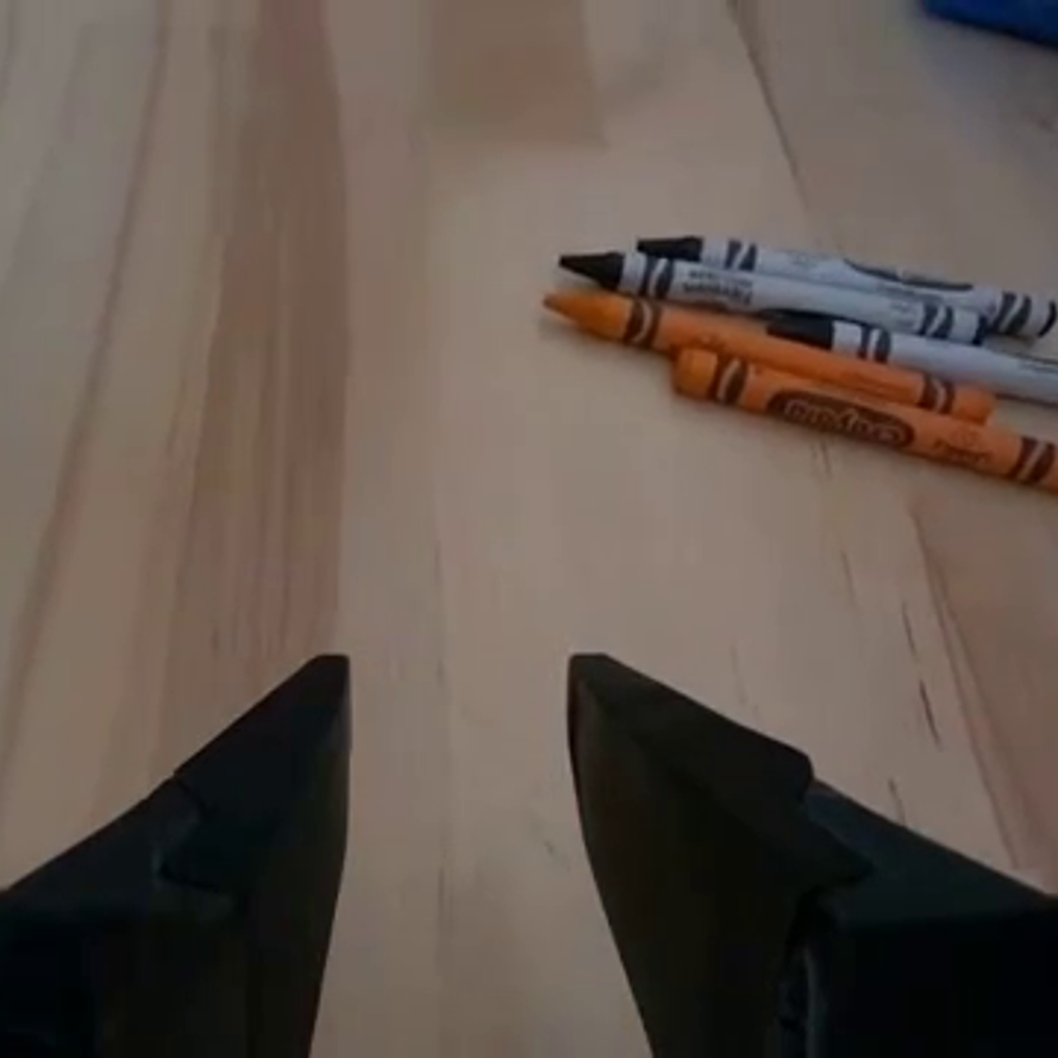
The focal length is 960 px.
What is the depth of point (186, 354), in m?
0.195
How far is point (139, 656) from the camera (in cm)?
15.8
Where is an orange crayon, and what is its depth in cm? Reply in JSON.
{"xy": [650, 324], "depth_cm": 19.8}
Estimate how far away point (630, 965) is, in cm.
8.8
